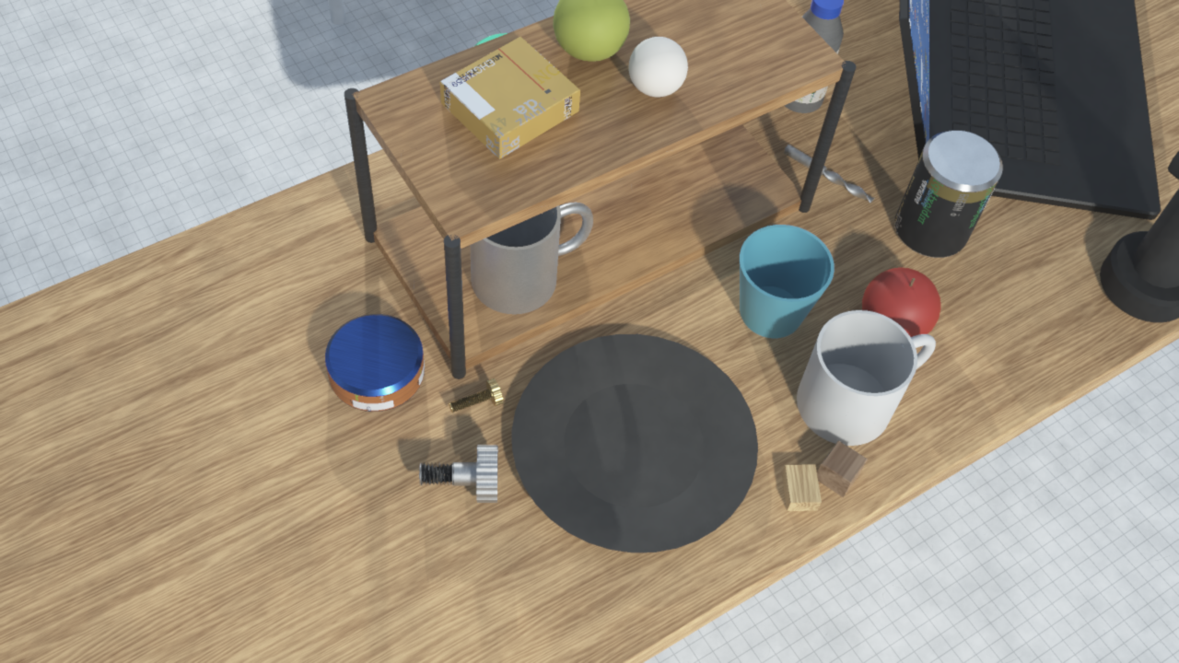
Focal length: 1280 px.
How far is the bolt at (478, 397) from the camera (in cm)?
111.1
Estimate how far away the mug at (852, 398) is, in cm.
111.9
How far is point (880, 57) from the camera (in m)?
1.399
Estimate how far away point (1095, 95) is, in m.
1.370
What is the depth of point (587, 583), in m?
1.049
